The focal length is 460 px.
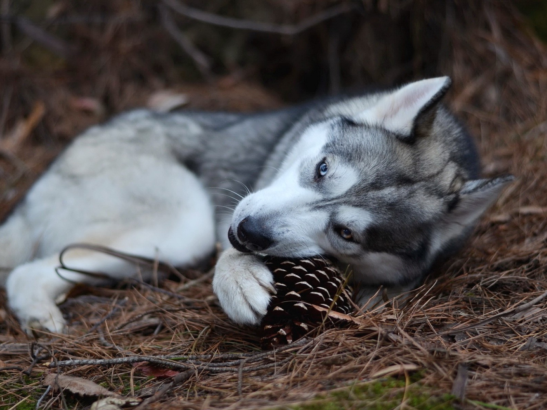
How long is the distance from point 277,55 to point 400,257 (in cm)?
465

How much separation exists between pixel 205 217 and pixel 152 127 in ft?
3.34

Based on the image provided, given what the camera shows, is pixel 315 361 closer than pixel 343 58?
Yes

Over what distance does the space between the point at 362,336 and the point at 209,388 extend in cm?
81

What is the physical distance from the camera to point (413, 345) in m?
2.21

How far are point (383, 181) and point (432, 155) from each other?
1.54 feet

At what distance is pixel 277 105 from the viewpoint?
20.8ft

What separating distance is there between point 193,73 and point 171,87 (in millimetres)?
532

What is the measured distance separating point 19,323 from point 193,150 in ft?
6.34

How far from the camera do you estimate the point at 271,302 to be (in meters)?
2.47

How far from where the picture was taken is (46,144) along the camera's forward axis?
222 inches

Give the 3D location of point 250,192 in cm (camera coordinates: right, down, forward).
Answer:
(-18, -10, 361)

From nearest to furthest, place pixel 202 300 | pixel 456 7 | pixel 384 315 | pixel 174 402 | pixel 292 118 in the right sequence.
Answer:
pixel 174 402 → pixel 384 315 → pixel 202 300 → pixel 292 118 → pixel 456 7

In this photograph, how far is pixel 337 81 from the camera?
19.4 feet

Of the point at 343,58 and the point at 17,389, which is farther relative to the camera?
the point at 343,58

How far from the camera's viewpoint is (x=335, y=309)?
2.57m

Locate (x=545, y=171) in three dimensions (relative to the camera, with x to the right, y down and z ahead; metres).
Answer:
(2.28, -0.28, 3.89)

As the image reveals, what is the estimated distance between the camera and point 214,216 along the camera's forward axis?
3.97 metres

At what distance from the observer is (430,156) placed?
2928mm

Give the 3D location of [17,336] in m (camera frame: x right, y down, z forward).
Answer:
(-1.71, 0.88, 3.11)

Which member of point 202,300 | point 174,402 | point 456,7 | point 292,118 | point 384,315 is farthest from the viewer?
point 456,7

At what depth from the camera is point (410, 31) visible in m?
5.36

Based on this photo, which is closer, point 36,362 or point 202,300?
point 36,362
